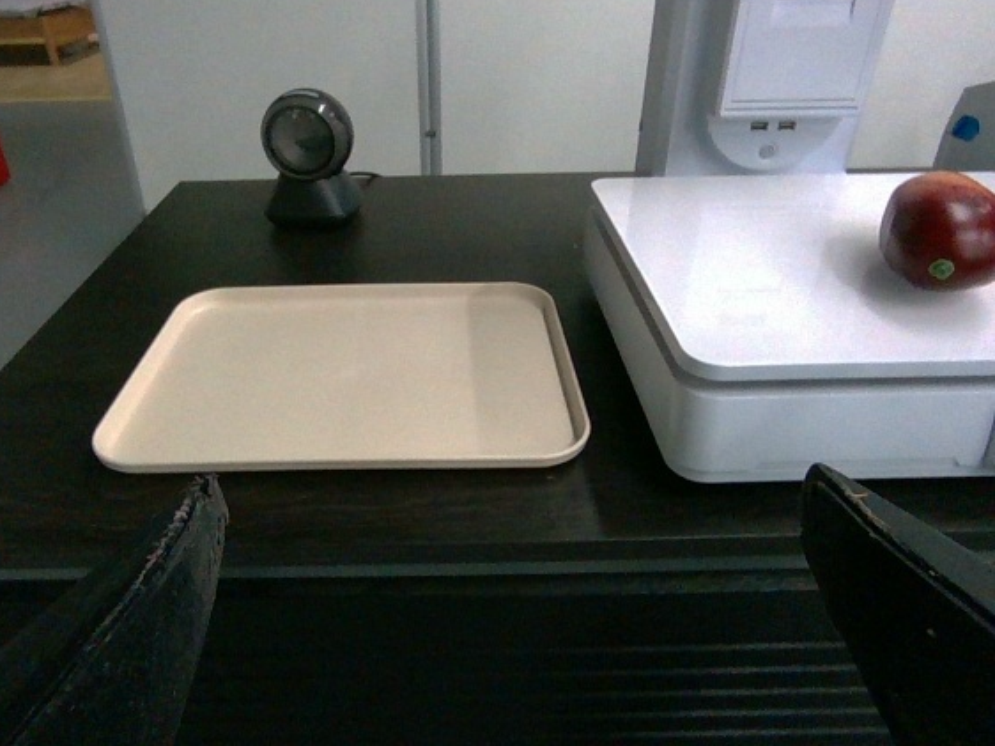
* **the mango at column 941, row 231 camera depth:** 0.380 m.
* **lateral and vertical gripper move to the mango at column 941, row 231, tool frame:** Right by 0.260 m, down by 0.075 m.
